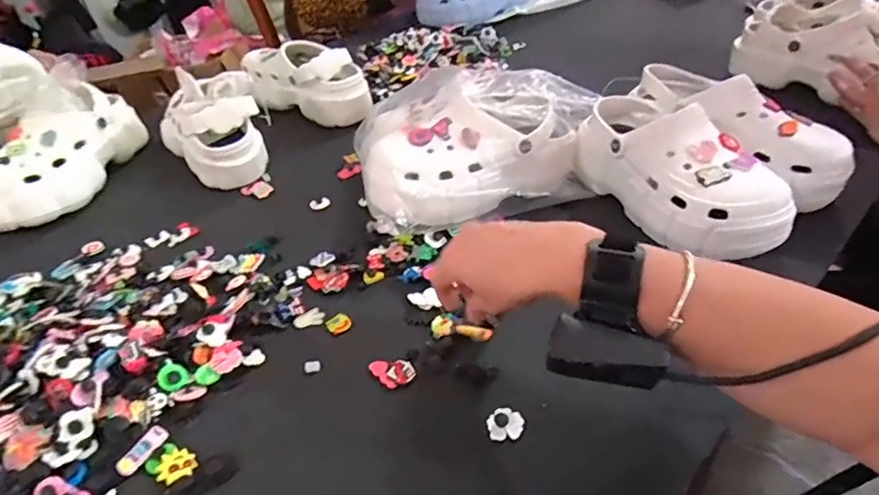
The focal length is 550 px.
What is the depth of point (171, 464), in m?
0.427
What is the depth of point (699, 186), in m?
0.530
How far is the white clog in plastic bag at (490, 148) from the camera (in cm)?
67.9
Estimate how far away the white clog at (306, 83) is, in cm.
88.1
